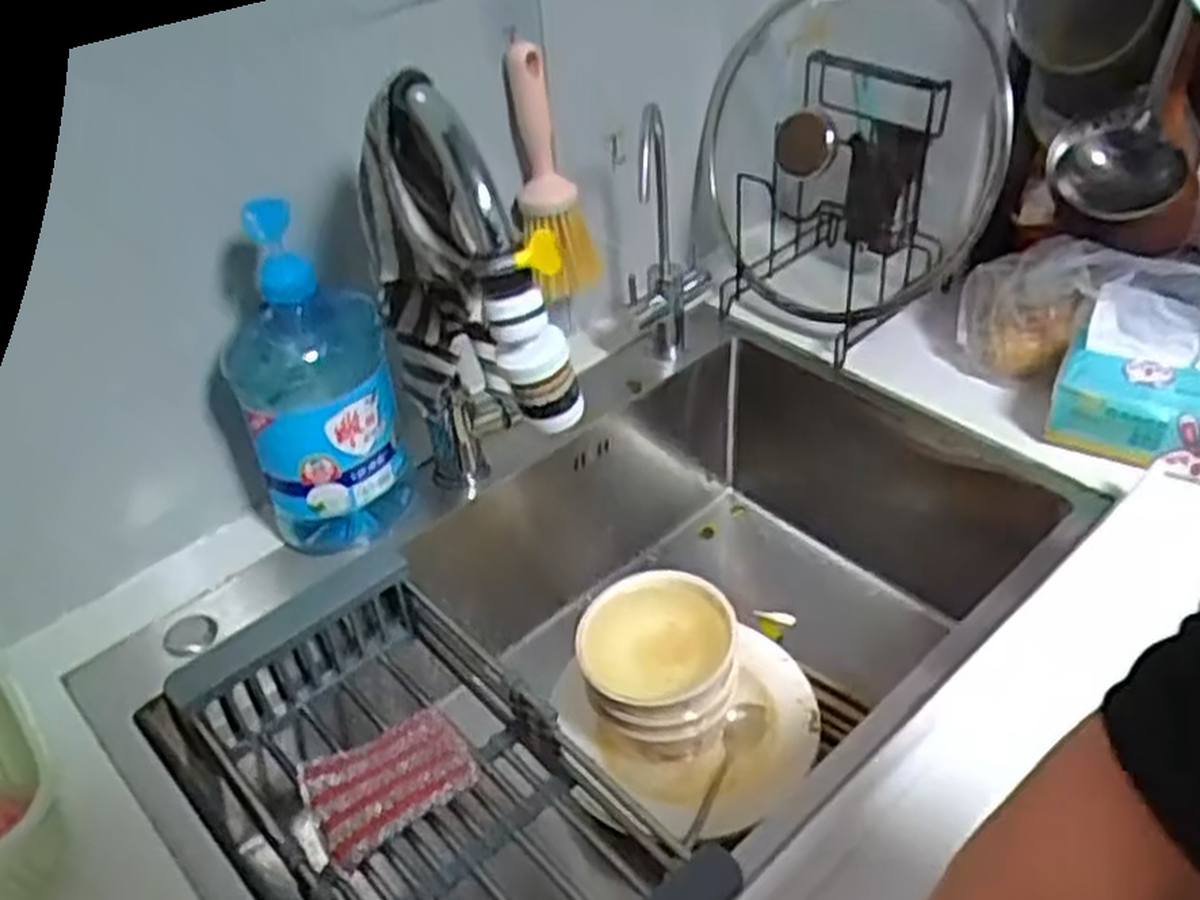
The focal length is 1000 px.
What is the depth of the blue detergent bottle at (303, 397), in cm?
72.7
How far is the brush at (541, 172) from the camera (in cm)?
83.5
